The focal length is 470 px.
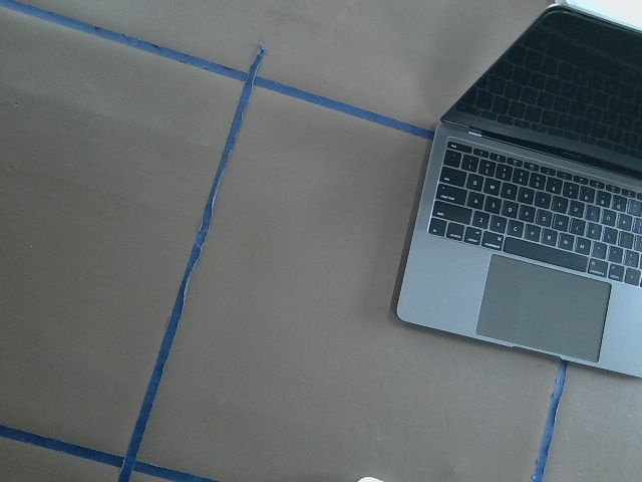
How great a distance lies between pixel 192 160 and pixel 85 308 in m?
0.178

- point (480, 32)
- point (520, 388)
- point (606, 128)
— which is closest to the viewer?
point (606, 128)

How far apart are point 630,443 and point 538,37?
0.429 m

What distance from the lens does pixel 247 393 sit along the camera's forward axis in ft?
1.500

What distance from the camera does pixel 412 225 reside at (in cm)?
48.9

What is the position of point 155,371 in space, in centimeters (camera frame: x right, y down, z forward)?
(-16.0, 12.3, 45.1)

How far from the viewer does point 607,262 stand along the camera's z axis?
1.642 ft

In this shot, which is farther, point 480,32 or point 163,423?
point 480,32

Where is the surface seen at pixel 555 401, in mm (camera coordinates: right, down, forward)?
(244, 164, 486)

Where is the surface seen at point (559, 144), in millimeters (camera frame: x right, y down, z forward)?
(252, -105, 493)

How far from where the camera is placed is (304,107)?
0.489 meters

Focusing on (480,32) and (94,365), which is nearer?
(94,365)

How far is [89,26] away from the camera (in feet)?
1.559

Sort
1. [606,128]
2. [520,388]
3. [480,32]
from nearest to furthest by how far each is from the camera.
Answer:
[606,128] < [520,388] < [480,32]

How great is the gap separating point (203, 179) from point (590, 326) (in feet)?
1.420

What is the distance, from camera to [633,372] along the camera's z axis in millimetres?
492

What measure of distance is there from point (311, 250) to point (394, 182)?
114mm

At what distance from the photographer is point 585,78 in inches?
14.34

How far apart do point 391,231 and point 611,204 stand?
24.7 centimetres

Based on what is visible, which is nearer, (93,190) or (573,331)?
(93,190)

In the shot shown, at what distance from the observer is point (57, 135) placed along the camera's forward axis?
0.463 meters

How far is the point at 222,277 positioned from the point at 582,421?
40.2cm

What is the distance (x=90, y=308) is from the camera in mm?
451
